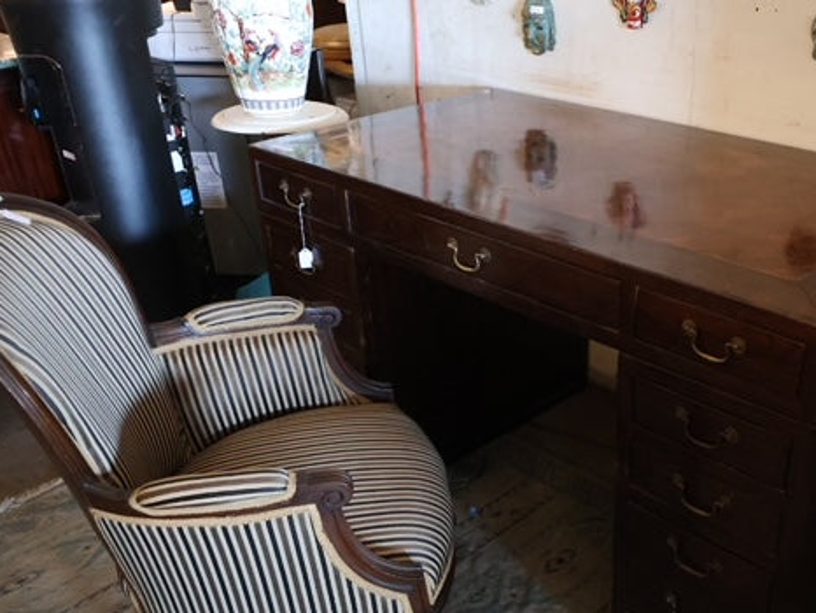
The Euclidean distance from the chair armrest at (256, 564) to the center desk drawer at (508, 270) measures 2.2 ft.
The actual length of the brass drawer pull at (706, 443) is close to 0.3 ft.
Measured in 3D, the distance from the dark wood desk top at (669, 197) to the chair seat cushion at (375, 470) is 2.4 ft.
